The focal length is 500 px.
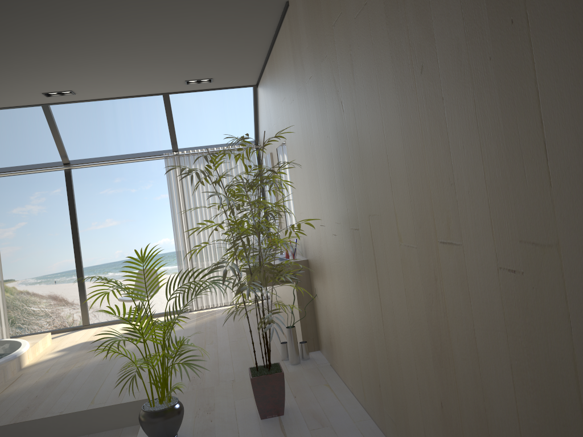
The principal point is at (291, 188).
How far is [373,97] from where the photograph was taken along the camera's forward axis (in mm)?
2194

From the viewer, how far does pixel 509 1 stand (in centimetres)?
120

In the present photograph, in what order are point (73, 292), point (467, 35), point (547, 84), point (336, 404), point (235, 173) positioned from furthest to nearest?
point (73, 292)
point (235, 173)
point (336, 404)
point (467, 35)
point (547, 84)

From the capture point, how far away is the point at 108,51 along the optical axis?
432cm

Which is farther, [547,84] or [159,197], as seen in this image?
[159,197]

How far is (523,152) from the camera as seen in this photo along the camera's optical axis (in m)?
1.22

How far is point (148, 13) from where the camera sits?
11.9 feet

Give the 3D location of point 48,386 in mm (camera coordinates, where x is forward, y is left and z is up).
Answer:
(4222, 2034, -1663)

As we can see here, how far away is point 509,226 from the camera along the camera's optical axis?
1.31m

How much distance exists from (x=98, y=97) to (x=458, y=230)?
5.19 metres

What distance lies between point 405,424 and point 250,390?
59.4 inches

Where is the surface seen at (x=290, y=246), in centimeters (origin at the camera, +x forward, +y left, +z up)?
(307, 1, -36)

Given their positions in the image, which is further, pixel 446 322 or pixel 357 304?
pixel 357 304

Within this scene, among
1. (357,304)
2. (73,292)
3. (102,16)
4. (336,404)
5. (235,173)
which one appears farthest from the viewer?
(73,292)

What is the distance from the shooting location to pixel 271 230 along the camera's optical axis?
21.7 ft

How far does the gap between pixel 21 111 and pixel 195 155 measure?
11308 mm

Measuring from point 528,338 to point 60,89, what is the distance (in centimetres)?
521

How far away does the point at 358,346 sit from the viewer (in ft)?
9.72

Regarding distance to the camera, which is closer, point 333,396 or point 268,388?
point 268,388

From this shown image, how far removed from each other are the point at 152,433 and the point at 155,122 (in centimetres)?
1480

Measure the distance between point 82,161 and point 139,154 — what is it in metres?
0.71

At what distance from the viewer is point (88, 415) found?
140 inches

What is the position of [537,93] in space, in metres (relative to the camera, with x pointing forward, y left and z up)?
(1.14, -0.56, 0.22)
